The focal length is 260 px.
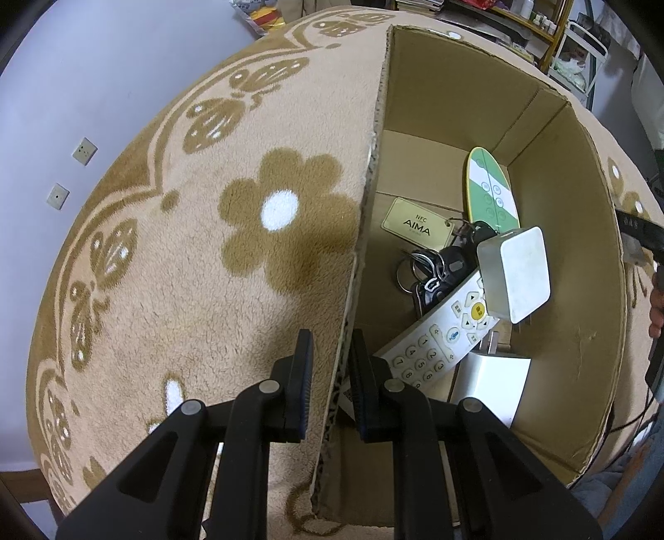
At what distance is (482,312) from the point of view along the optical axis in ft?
0.465

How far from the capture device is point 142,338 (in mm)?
174

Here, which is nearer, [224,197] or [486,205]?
[486,205]

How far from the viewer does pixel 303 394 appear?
0.249 feet

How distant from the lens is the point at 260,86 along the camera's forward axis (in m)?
0.246

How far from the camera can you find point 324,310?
171mm

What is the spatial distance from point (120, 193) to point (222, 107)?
0.167m

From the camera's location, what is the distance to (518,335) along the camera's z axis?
0.154m

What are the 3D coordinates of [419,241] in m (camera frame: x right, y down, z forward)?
(0.065, -0.022, 0.176)

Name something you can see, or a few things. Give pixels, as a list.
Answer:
- cardboard box (581, 291)

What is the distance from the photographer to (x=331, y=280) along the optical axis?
17.6 centimetres

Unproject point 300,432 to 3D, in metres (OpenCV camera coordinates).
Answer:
(-0.008, 0.046, 0.063)

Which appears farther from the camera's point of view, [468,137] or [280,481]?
[468,137]

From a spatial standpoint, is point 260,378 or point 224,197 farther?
point 224,197

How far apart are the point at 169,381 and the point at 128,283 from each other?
10.1 cm

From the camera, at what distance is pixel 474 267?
6.27 inches

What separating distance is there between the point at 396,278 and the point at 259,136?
0.591ft

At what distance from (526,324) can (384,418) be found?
0.156 metres
